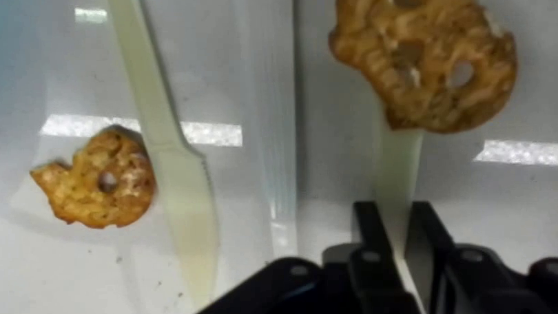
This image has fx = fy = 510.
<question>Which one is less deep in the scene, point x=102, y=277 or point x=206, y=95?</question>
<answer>point x=206, y=95</answer>
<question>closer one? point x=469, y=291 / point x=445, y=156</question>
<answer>point x=469, y=291</answer>
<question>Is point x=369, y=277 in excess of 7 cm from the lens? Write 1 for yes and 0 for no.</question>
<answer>1</answer>
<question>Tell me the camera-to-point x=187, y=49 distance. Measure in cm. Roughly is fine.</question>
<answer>16</answer>
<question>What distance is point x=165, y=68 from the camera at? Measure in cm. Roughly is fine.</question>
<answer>16</answer>
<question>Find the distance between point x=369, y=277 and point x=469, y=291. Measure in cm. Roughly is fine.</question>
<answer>2</answer>
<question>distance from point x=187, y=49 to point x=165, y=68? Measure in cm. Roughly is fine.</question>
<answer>1</answer>
